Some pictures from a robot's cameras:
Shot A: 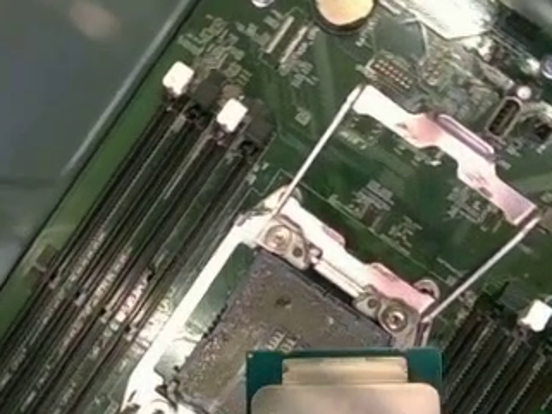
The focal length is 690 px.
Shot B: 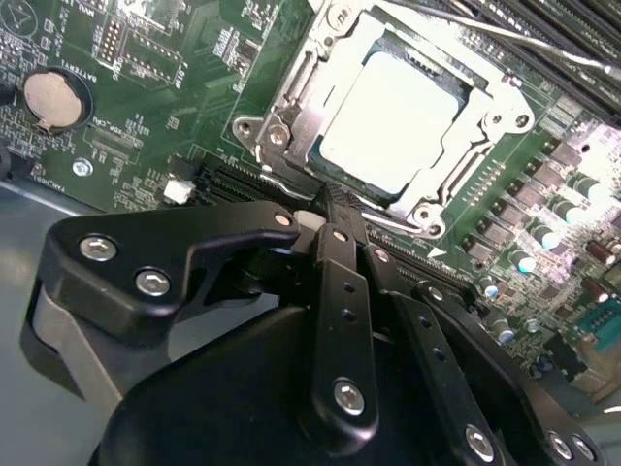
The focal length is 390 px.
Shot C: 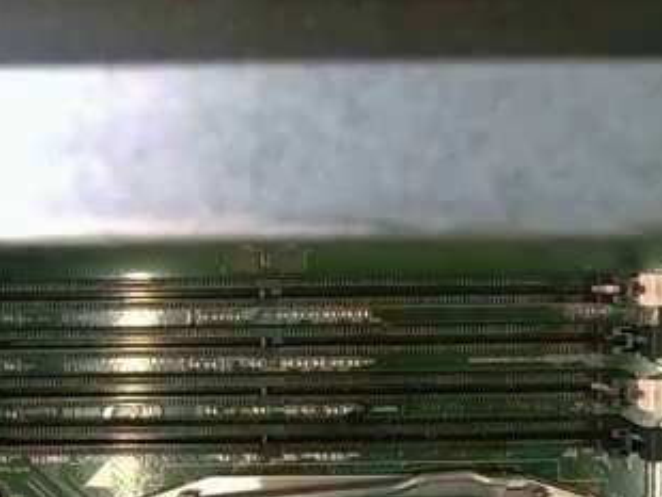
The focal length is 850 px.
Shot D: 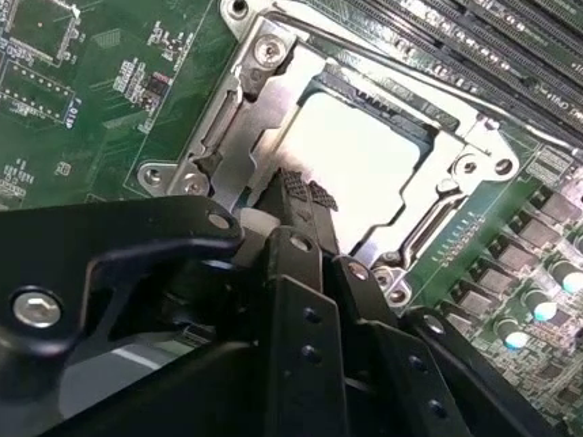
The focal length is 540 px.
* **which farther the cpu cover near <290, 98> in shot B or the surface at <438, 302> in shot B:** the cpu cover near <290, 98> in shot B
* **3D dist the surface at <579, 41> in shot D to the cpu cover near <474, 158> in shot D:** 4 centimeters
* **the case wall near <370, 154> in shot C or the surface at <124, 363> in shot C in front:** the case wall near <370, 154> in shot C
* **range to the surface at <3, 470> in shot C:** 18 centimeters
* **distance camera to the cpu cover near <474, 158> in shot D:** 16 centimeters
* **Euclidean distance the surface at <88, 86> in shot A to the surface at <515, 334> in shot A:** 15 centimeters
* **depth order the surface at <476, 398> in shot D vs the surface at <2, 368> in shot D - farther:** the surface at <476, 398> in shot D
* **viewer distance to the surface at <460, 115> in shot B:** 14 centimeters
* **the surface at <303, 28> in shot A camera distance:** 23 centimeters
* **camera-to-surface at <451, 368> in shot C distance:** 18 centimeters
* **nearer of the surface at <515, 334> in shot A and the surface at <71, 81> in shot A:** the surface at <71, 81> in shot A
